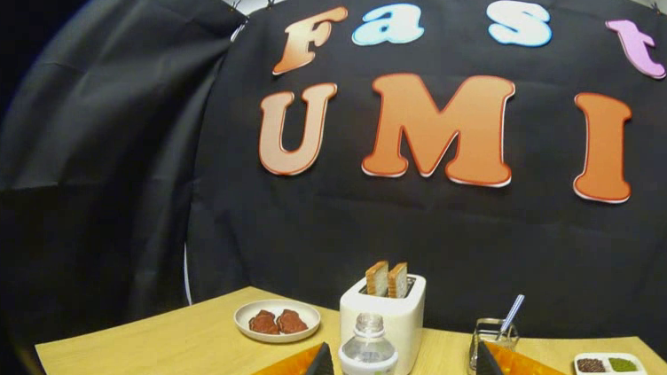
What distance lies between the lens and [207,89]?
113.2cm

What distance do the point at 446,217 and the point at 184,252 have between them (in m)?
1.011

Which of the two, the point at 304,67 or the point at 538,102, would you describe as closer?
the point at 538,102

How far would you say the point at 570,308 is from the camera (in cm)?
41.2

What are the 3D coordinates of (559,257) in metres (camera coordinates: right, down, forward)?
(0.453, 0.153, 0.444)

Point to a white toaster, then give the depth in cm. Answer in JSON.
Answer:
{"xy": [391, 317], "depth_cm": 35.6}

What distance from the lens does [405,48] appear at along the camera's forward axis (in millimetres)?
692

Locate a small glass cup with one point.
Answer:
[490, 330]

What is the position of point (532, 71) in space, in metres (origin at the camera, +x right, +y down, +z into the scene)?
(0.432, -0.341, 0.516)

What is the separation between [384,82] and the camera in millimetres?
690

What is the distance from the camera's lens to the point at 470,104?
57.2 cm

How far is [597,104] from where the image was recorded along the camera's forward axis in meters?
0.431

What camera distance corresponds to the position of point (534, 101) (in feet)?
1.660

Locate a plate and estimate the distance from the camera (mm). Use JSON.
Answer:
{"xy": [277, 321], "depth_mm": 523}

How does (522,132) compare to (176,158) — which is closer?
(522,132)

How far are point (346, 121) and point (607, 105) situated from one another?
64.7cm

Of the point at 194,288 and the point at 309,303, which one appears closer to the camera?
the point at 309,303

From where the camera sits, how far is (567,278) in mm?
428

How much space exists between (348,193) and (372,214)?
0.284 feet

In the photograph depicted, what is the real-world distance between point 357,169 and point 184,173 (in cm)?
75.8
